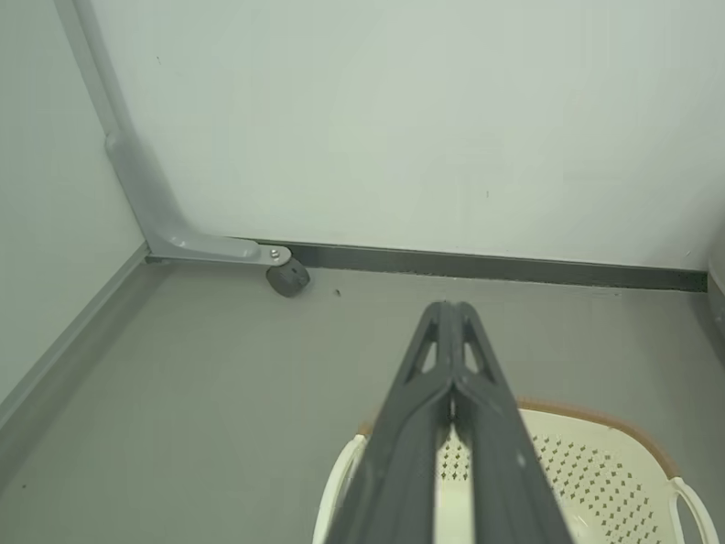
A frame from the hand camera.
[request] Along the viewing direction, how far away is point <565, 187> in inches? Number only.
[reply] 25.5
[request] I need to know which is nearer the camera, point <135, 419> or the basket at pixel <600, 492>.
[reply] basket at pixel <600, 492>
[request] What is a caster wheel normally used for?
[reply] It lets furniture or equipment roll easily across the floor.
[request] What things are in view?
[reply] Gripper, pale perforated basket, metal leg with caster, wall, floor, baseboard.
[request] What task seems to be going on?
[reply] The gripper seems to be positioned over a container on the floor, perhaps to pick something up or put something in.
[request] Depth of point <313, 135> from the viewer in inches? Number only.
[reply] 26.2
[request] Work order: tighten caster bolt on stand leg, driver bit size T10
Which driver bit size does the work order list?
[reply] The work order lists a T10 driver bit.
